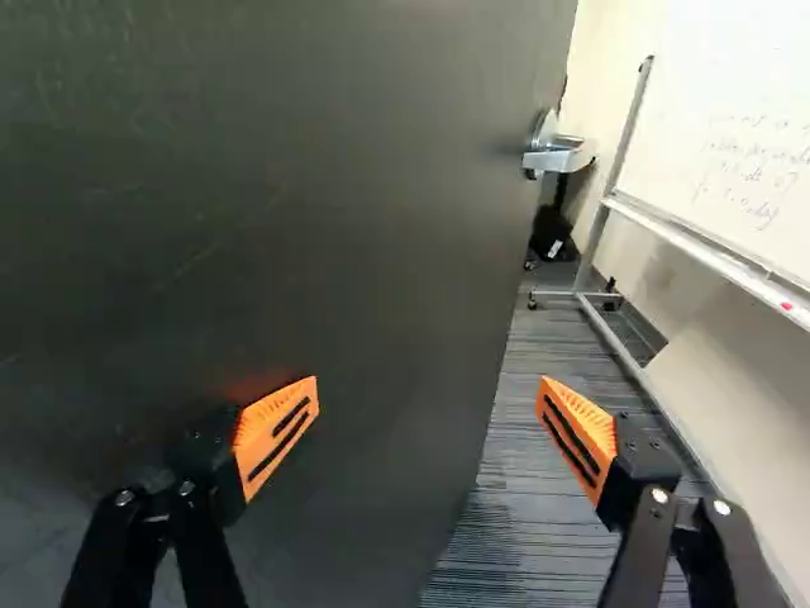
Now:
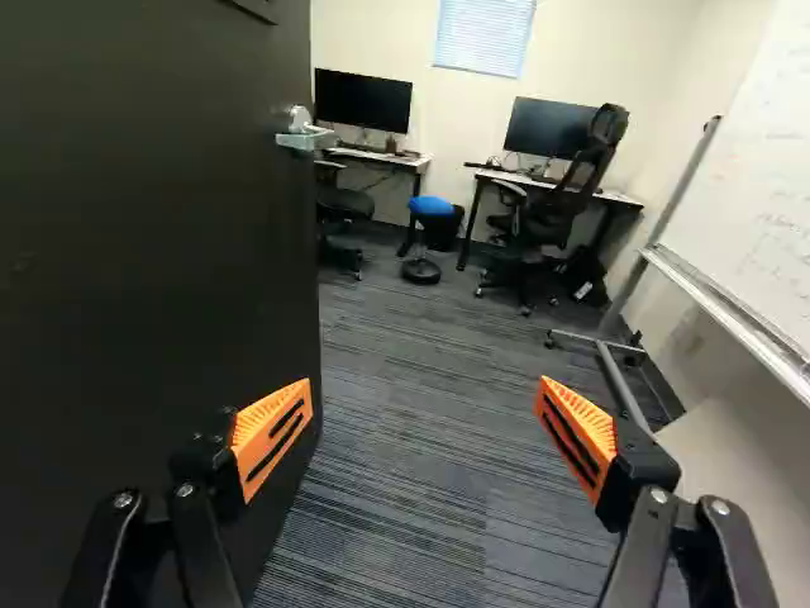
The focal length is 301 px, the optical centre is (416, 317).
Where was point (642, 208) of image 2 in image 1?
[594, 158]
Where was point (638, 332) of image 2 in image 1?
[611, 278]
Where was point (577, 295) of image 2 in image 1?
[550, 255]
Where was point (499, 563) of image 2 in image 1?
[526, 516]
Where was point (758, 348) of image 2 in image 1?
[727, 270]
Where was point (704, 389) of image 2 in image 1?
[681, 318]
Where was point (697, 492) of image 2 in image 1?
[692, 412]
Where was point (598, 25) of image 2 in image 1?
out of view
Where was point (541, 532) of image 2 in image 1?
[558, 480]
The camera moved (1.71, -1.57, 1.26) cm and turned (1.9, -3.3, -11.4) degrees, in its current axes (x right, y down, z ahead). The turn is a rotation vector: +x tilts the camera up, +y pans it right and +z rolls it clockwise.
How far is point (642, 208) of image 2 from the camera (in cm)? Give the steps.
Same point in image 1: (594, 158)
Lens distortion: small
Corrected for the turn = (594, 158) rotated by (-1.9, 3.3, 11.4) degrees = (643, 205)
Disparity in y = 205 - 208 = -3 px, too small to triangulate
Depth ~ 218.1 cm
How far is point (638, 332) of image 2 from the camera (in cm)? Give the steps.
Same point in image 1: (611, 278)
Lens distortion: small
Corrected for the turn = (611, 278) rotated by (-1.9, 3.3, 11.4) degrees = (639, 329)
Disparity in y = 329 - 332 = -3 px, too small to triangulate
Depth ~ 187.8 cm
